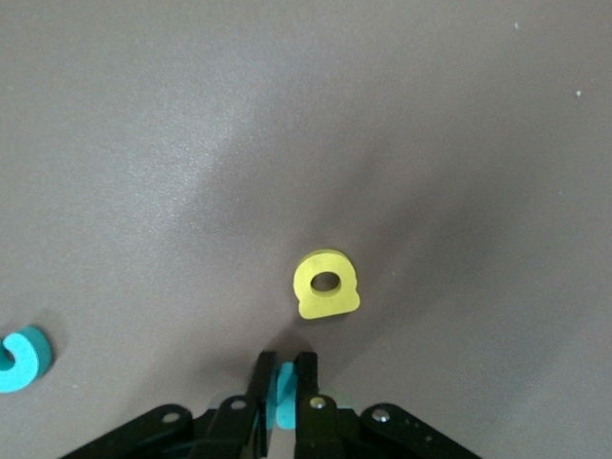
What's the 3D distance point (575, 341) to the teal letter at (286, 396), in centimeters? around 12.8 cm
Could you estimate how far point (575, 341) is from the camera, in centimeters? around 16.2 cm
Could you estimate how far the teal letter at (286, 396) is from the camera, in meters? around 0.149 m
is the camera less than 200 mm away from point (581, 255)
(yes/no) yes
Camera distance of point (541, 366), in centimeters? around 16.2 cm
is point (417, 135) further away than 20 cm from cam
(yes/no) no
